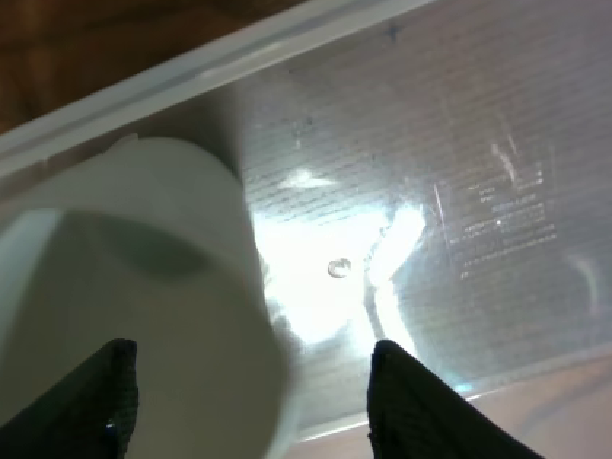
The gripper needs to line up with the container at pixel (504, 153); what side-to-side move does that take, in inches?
Should be 3.4 in right.
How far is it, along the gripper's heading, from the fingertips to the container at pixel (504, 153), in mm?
Approx. 81 mm.
